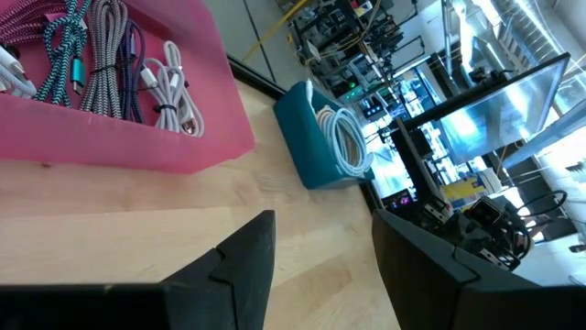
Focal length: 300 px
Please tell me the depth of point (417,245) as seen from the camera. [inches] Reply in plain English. Roughly 3.0 inches.
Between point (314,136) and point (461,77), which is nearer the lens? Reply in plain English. Point (314,136), I think.
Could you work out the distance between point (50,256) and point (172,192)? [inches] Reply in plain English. ~4.1 inches
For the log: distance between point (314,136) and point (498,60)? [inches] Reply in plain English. Looks like 151.1 inches.
